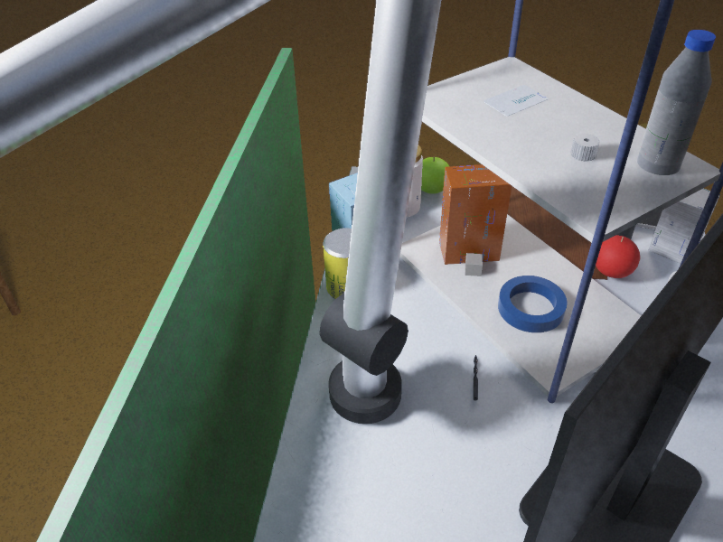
Q1. i need the depth for the block near (474,265)
A1. I'd say 118.5 centimetres.

Q2. What distance separates the gear near (585,147) from the box near (679,226)?
A2. Roughly 39.8 centimetres in a straight line.

Q3. Find the distance between the spot at pixel (514,202) and the camera.
A3. 137.1 centimetres.

Q4. Measure how far the spot at pixel (547,476) and the block near (474,265) are from each other.
A4. Approximately 76.5 centimetres.

Q5. What is the depth value of the spot at pixel (345,201)?
A5. Looks like 117.8 centimetres.

Q6. Which of the box near (679,226) or the gear near (585,147) is the shorter distance from the camera?
A6. The gear is in front.

